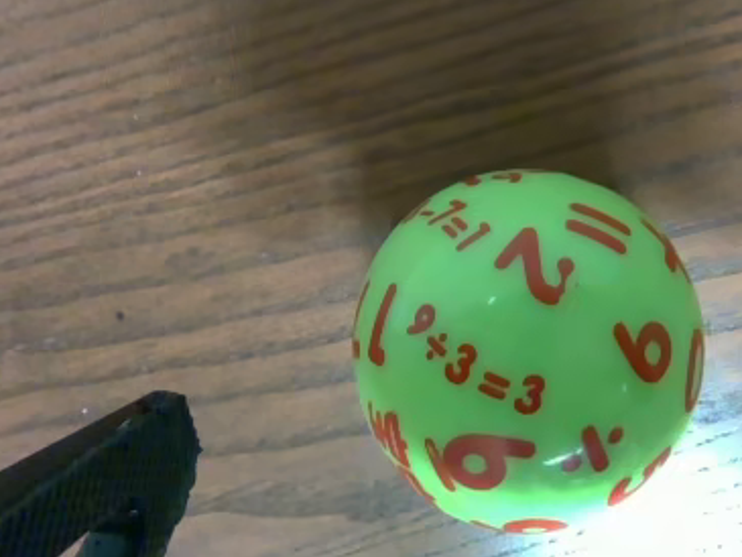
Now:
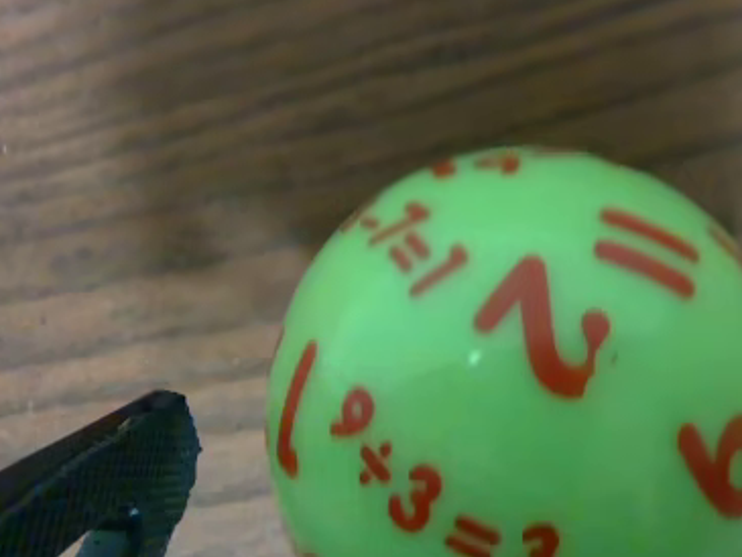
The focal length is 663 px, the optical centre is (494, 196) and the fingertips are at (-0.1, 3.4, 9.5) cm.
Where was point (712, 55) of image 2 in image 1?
[657, 109]
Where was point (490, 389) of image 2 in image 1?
[504, 300]
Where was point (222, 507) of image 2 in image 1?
[290, 450]
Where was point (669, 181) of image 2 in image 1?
[616, 190]
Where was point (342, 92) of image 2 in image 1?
[391, 132]
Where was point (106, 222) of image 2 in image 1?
[211, 228]
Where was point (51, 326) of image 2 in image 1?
[165, 307]
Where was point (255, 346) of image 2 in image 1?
[319, 322]
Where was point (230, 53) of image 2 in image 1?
[310, 104]
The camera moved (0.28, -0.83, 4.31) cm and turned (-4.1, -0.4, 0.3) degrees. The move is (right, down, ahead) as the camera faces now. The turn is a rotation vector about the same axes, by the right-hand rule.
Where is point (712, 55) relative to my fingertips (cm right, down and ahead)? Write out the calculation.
Same point in image 1: (657, 109)
Lens distortion: small
Without the rotation = (657, 109) rotated by (4.1, 0.4, -0.3) degrees = (663, 59)
Disparity in x = 663 - 712 = -49 px
Pixels from centre = 663 - 494 = 169 px
Depth = (focal length * move right - pixels from centre * move ahead) / disparity = (663 * 0.28 - 169 * 4.31) / (-49) = (185.64 - 728.39) / (-49) = -542.75 / (-49) = 11.1 cm
Right of the camera = (x - centre x) * depth / focal length = (712 - 494) * 11.1 / 663 = 3.6 cm
Down from the camera = (y - centre y) * depth / focal length = (55 - 196) * 11.1 / 663 = -2.4 cm
Offset = (right, down, depth) - fingertips = (3.6, -2.4, 11.1) - (-0.1, 3.4, 9.5) = (3.7, -5.8, 1.6) cm
Between the fingers? no
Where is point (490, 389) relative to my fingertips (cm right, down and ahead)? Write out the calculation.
Same point in image 1: (504, 300)
Lens distortion: small
Without the rotation = (504, 300) rotated by (4.1, 0.4, -0.3) degrees = (509, 252)
Disparity in y = 252 - 389 = -137 px
Pixels from centre = 252 - 196 = 56 px
Depth = (focal length * move down - pixels from centre * move ahead) / disparity = (663 * (-0.83) - 56 * 4.31) / (-137) = (-550.29 - 241.36) / (-137) = -791.65 / (-137) = 5.8 cm
Right of the camera = (x - centre x) * depth / focal length = (490 - 494) * 5.8 / 663 = 0.0 cm
Down from the camera = (y - centre y) * depth / focal length = (389 - 196) * 5.8 / 663 = 1.7 cm
Offset = (right, down, depth) - fingertips = (0.0, 1.7, 5.8) - (-0.1, 3.4, 9.5) = (0.1, -1.7, -3.7) cm
Between the fingers? no
